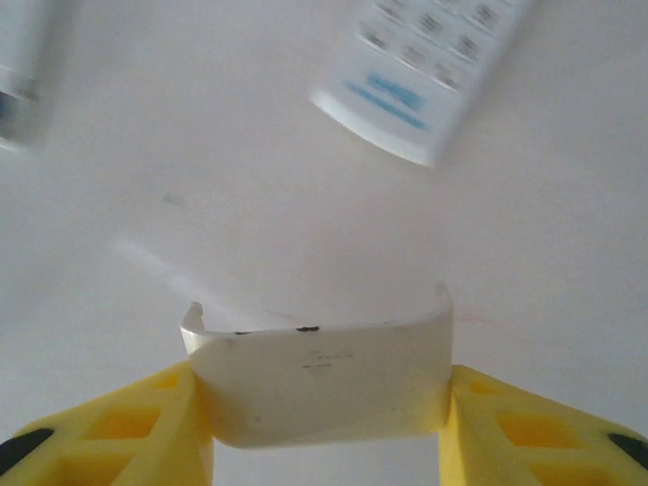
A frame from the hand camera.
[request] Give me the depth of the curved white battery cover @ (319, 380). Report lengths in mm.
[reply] ~78 millimeters
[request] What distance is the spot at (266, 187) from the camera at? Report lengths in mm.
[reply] ~174 millimeters
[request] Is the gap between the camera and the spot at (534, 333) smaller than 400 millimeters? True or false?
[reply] True
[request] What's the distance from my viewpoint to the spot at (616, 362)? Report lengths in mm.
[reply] ~164 millimeters
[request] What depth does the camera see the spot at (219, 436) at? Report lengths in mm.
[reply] ~71 millimeters
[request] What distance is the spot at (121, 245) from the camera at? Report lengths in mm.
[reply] ~190 millimeters
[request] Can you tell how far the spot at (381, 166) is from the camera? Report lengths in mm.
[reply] ~165 millimeters
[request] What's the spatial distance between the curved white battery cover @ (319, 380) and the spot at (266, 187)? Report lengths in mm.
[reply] ~111 millimeters
